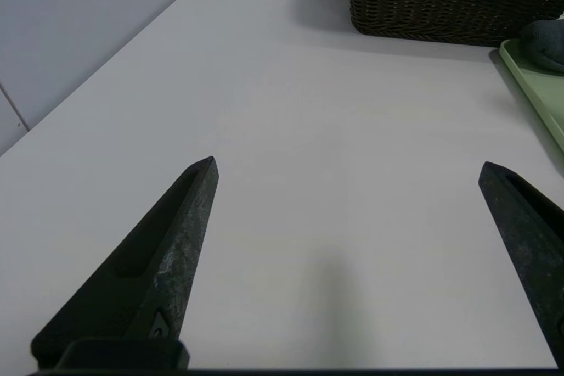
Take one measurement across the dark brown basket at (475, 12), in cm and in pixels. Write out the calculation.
Physical size ≈ 23.9 cm
Edge pixels: (351, 13), (561, 13)
Apparent size = 561 − 351 = 210 px
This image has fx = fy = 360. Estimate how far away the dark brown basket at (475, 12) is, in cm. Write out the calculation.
Depth = focal length × physical size ÷ apparent size = 360 × 23.9 ÷ 210 = 41.0 cm
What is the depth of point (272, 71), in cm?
36.4
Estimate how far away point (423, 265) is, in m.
0.20
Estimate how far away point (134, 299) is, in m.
0.07
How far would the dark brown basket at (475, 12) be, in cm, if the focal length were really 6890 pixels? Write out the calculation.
Depth = focal length × physical size ÷ apparent size = 6890 × 23.9 ÷ 210 = 784.1 cm
